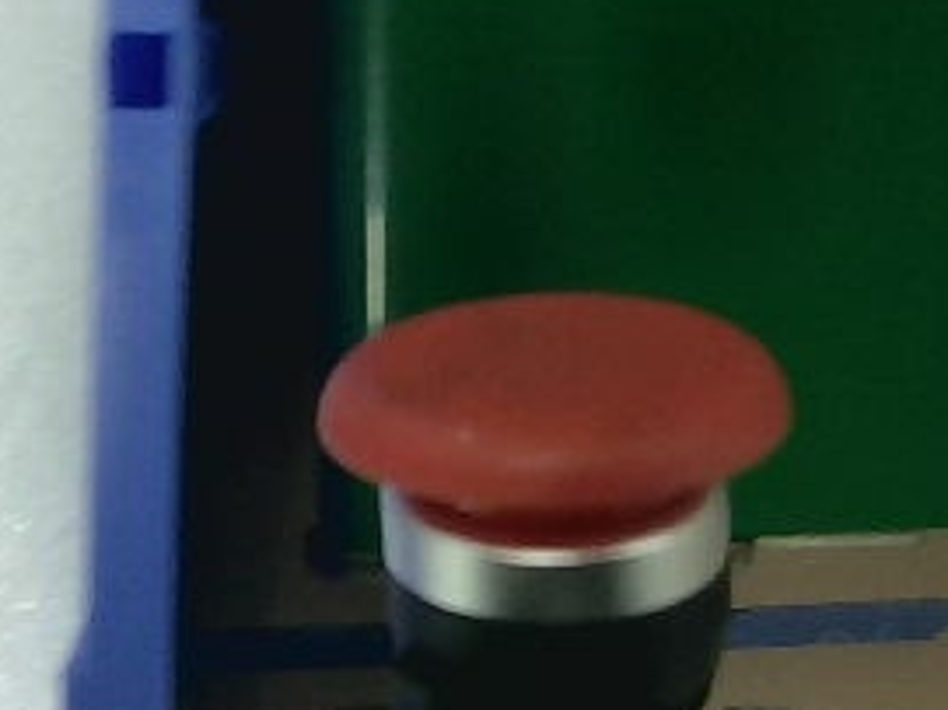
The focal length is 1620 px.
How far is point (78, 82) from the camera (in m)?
0.32
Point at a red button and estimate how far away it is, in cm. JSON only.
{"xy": [536, 414], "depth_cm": 12.7}
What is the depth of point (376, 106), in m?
0.28
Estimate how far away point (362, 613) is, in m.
0.37
